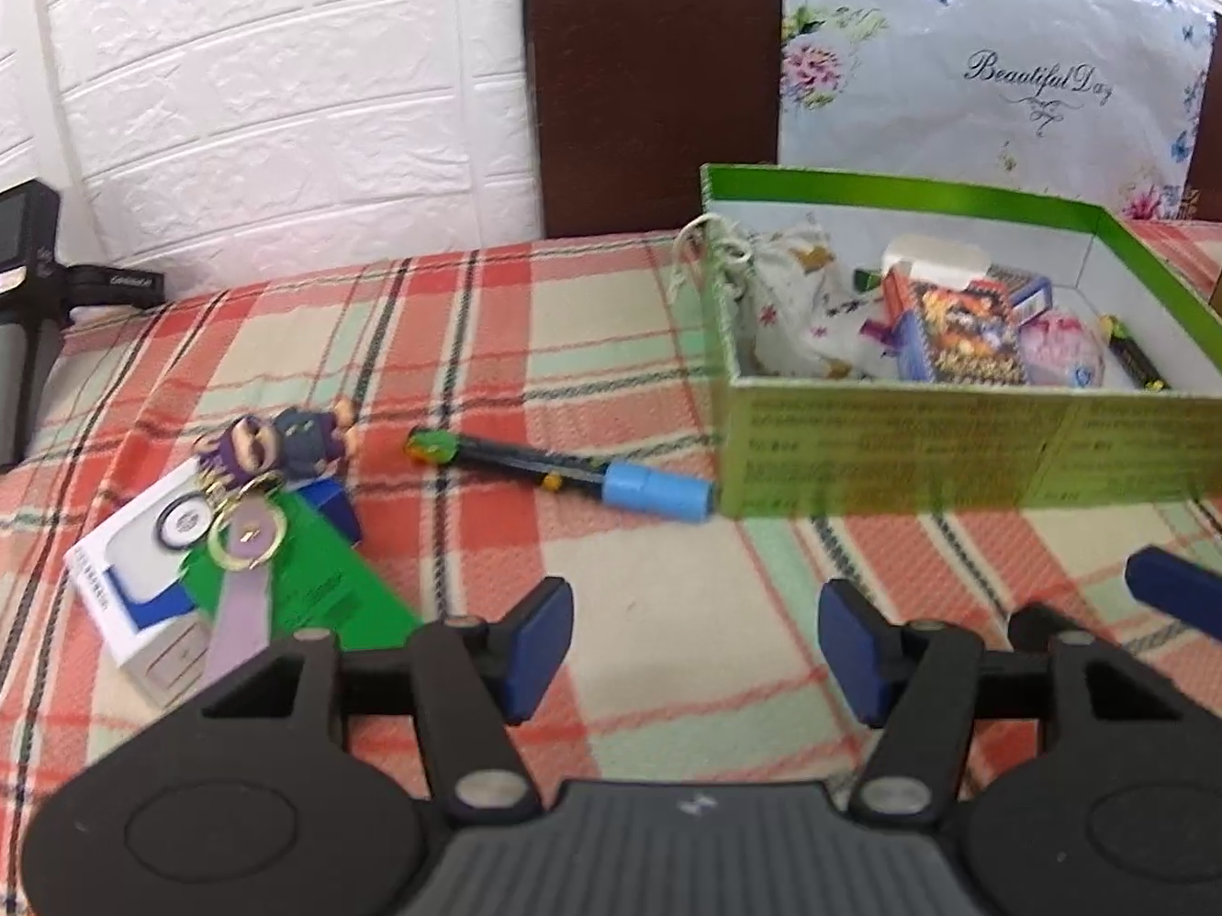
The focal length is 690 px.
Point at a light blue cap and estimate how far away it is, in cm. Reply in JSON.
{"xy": [642, 489], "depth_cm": 26.5}
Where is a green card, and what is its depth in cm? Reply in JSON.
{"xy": [325, 585], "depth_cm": 20.7}
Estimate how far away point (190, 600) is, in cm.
18.7
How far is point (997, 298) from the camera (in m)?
0.29
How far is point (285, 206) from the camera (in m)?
0.42
